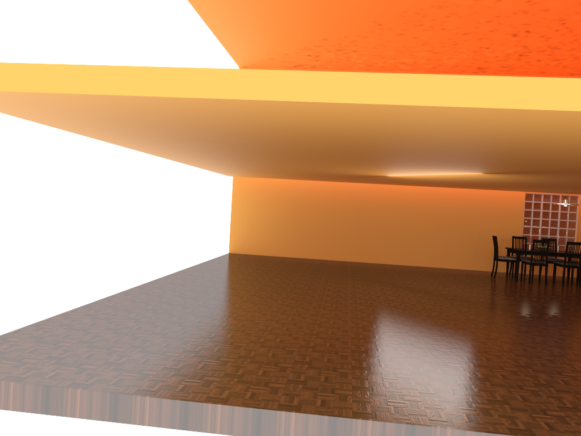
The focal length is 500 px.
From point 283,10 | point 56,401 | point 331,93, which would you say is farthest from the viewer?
point 283,10

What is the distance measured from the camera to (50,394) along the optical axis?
2953 millimetres

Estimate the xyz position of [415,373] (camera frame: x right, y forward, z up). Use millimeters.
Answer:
(894, 3597, -1109)

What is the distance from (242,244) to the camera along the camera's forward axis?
1136 centimetres

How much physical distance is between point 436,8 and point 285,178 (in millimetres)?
4449

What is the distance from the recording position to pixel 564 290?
845cm

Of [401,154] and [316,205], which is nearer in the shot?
[401,154]

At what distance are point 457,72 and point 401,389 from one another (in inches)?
357

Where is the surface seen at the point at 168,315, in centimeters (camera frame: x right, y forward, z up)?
(-119, 492, -96)

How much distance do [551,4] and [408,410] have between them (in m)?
6.58

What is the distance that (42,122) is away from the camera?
13.8 ft

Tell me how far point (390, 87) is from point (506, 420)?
1973mm

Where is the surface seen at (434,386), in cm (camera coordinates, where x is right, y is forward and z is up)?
(96, 334, -112)

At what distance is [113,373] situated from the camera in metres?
3.23

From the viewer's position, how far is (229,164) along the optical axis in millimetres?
7660

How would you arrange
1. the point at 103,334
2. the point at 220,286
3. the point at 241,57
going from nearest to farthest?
the point at 103,334 < the point at 220,286 < the point at 241,57

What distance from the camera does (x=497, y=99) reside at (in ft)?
8.65

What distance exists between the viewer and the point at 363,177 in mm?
8870

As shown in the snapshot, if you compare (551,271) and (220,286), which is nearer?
(220,286)

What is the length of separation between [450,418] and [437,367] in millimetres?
956

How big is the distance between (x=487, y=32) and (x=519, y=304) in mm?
4502

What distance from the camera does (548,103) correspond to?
8.55 ft

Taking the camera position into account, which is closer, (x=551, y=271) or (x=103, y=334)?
(x=103, y=334)
